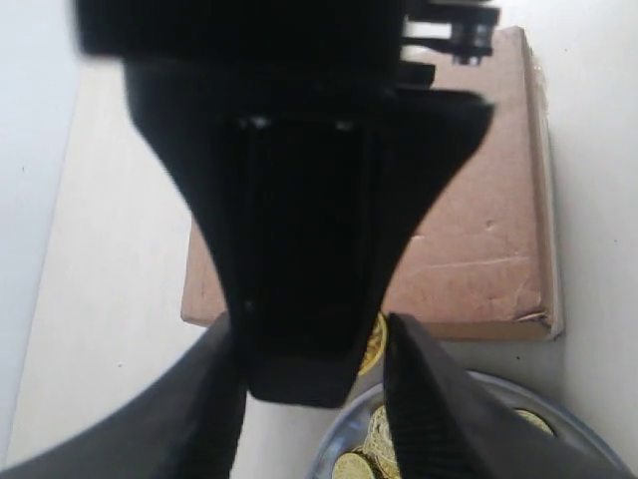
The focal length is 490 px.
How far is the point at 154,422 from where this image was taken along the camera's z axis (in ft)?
0.233

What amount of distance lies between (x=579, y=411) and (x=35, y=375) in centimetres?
51.5

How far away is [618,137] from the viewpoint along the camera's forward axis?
289 mm

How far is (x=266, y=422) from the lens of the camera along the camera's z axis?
36.2cm

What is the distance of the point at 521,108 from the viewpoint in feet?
0.700

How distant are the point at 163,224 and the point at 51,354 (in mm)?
192

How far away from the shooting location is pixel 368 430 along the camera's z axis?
31.1 cm

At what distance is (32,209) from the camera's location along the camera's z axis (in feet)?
1.864

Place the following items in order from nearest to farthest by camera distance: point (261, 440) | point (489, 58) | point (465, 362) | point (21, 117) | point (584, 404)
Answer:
point (489, 58) → point (584, 404) → point (465, 362) → point (261, 440) → point (21, 117)

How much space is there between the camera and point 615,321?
26.5cm

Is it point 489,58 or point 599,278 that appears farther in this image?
point 599,278

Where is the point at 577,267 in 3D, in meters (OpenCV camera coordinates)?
(0.148, 0.029, 0.281)

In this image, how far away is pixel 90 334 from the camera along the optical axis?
0.496 metres

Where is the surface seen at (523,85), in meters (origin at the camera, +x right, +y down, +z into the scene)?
(0.090, -0.058, 0.216)

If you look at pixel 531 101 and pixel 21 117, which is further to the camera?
pixel 21 117

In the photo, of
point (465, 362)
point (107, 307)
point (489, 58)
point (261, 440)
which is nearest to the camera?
point (489, 58)

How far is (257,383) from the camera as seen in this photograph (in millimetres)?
108

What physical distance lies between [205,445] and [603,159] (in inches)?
11.40

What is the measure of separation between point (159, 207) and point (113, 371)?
0.161 metres

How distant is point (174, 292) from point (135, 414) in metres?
0.391

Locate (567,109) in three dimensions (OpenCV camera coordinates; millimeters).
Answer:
(156, -67, 308)

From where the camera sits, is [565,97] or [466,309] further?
[565,97]

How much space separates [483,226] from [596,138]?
0.457 ft
